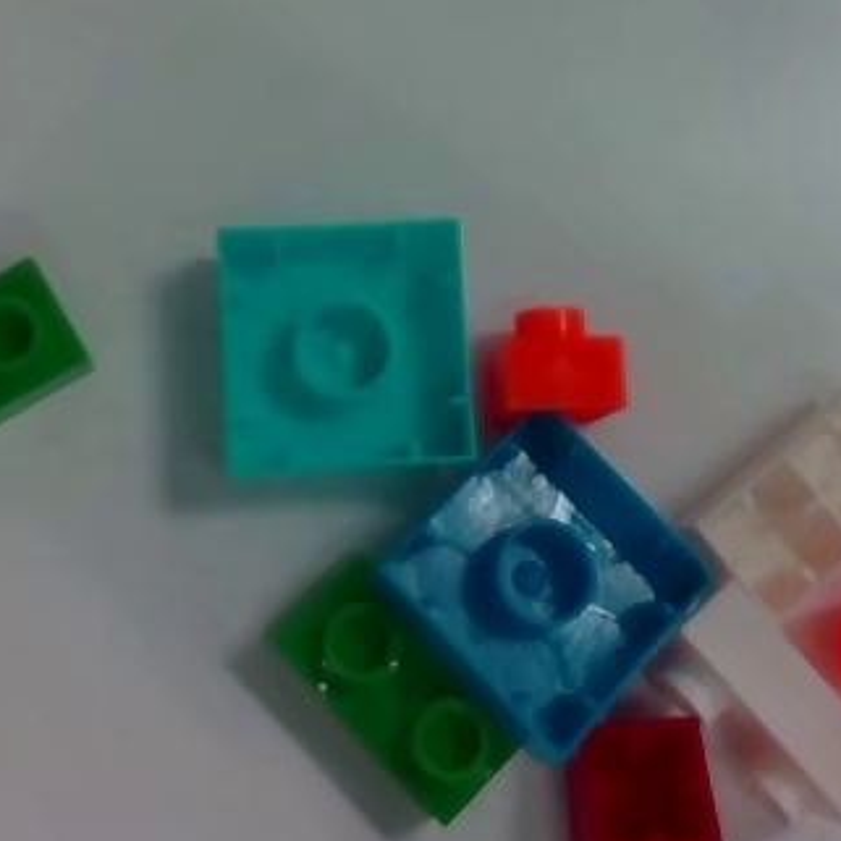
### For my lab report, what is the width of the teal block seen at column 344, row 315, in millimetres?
Roughly 31 millimetres

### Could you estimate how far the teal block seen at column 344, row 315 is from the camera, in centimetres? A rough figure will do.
Roughly 21 centimetres

